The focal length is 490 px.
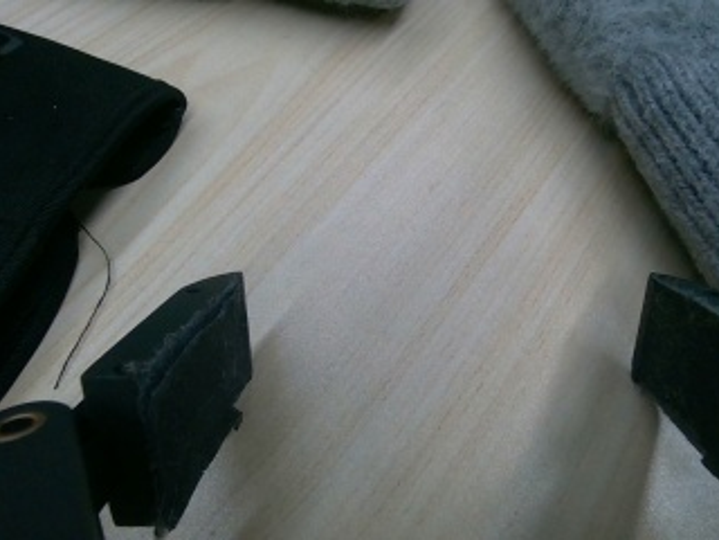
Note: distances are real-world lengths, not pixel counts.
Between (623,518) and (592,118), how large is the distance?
10.3 centimetres

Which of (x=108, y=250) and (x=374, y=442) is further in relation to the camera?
(x=108, y=250)

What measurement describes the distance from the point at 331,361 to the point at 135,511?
5.0 cm

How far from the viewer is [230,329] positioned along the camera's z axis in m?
0.084

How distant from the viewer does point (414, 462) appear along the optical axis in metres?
0.097

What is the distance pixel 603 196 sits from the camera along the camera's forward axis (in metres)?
0.122

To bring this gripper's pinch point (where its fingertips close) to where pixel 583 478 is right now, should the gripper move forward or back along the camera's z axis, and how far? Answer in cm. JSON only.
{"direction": "back", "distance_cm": 1.9}

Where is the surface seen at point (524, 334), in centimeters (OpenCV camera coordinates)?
(3.7, 1.4, 10.7)

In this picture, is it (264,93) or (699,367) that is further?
(264,93)

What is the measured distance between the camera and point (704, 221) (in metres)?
0.106

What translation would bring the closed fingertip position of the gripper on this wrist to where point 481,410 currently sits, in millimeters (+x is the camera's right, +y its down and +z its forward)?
(7, 22, -11)

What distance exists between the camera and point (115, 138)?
0.121 m

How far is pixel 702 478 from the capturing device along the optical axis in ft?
0.300

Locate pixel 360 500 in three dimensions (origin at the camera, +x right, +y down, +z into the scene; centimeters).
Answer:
(0.0, 4.5, 9.5)

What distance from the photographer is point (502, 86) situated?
5.59 inches

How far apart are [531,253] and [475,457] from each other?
0.050 m

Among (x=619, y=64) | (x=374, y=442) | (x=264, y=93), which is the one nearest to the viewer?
(x=374, y=442)

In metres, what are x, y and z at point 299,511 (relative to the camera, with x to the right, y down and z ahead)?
(-0.011, 0.047, 0.095)

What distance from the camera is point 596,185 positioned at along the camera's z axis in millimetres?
124

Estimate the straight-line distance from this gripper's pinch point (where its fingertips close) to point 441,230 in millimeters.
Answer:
20

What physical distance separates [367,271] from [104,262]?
0.064 meters

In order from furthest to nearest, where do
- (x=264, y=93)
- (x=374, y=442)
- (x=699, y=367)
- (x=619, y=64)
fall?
(x=264, y=93), (x=619, y=64), (x=374, y=442), (x=699, y=367)

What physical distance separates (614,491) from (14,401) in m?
0.126

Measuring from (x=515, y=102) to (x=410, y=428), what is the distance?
0.318 feet

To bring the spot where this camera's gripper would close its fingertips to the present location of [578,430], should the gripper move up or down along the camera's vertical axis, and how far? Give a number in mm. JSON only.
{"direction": "down", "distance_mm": 26}

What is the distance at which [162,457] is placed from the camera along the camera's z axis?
65 millimetres

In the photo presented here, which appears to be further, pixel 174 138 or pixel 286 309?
pixel 174 138
